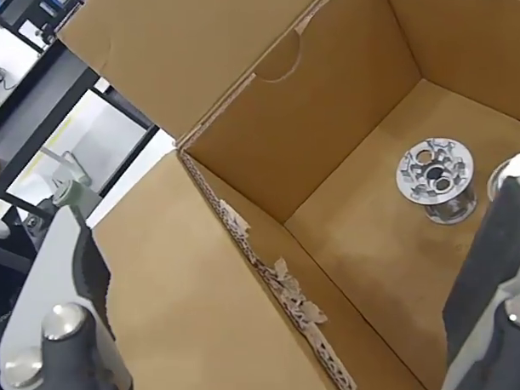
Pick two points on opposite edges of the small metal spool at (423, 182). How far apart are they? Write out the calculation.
Physical size ≈ 5.6 cm
Opposite edges: (398, 185), (471, 178)
Size in the image = √((471 − 398)² + (185 − 178)²) = 73 px
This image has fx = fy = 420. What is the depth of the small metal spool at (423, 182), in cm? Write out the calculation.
Distance from the camera = focal length × physical size ÷ size in the image = 420 × 5.6 ÷ 73 = 32.2 cm
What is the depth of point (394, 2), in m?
0.364
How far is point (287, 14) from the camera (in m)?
0.340
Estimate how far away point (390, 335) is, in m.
0.333
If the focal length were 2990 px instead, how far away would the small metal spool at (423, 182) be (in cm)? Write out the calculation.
Distance from the camera = focal length × physical size ÷ size in the image = 2990 × 5.6 ÷ 73 = 229.4 cm
